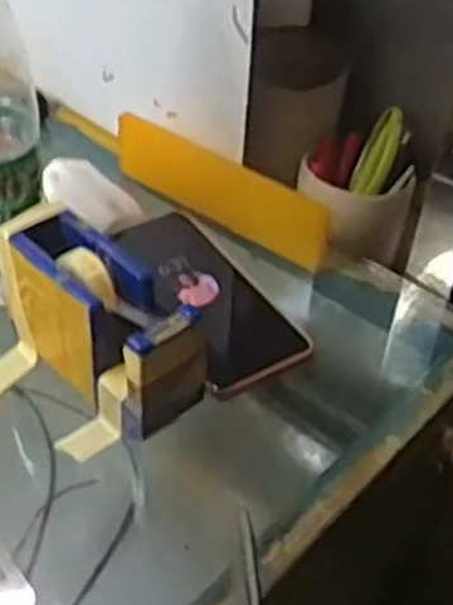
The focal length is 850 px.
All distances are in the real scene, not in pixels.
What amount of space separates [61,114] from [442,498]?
0.73 metres

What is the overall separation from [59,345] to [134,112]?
0.25 metres

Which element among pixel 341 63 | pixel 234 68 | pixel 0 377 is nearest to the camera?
pixel 0 377

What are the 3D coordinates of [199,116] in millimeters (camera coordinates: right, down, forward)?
(-20, -135, 627)

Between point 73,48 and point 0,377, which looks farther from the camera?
point 73,48

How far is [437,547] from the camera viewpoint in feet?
3.86

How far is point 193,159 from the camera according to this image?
0.63 meters

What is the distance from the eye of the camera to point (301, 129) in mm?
650

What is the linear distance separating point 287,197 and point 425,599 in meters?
0.82

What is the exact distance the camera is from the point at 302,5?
61.1cm

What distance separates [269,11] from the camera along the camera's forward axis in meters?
0.61

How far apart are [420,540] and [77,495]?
682 mm

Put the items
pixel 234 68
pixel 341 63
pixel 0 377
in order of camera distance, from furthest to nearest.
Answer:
pixel 341 63, pixel 234 68, pixel 0 377

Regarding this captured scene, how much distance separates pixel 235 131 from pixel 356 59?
0.12 meters

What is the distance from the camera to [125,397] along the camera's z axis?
45.5 cm

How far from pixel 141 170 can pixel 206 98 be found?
0.08m

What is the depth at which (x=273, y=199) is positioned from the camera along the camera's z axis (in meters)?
0.59

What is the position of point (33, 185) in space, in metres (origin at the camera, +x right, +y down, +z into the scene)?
(-0.114, -0.068, 0.501)

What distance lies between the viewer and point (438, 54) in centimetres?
60.3

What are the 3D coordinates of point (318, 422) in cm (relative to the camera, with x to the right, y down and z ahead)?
(7.7, 10.0, 71.1)

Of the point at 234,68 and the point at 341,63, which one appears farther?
the point at 341,63

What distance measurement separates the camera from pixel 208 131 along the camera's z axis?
630mm
